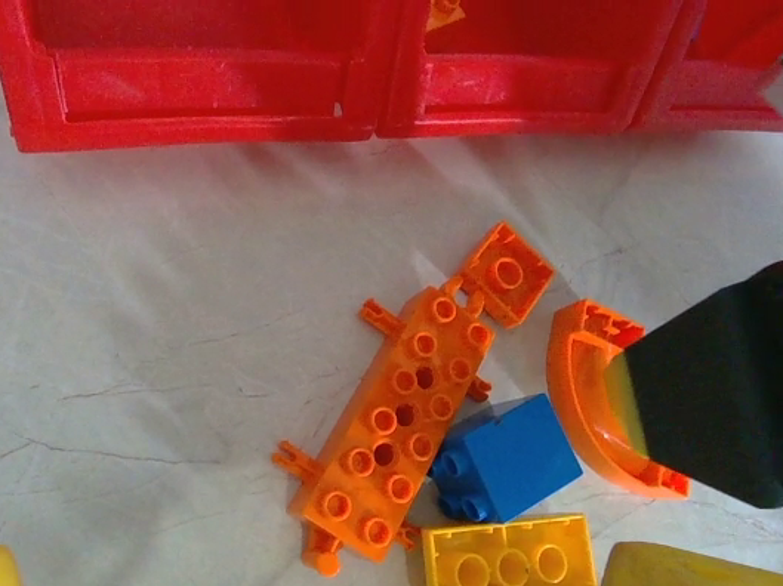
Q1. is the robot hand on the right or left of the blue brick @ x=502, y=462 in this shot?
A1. Left

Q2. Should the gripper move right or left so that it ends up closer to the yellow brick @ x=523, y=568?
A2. Right

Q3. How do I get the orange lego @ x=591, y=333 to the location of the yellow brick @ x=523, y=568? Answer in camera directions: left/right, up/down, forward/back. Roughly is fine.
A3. 4 centimeters left, 8 centimeters down, 4 centimeters back

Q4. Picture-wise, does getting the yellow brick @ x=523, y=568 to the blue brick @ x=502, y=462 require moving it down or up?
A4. Up

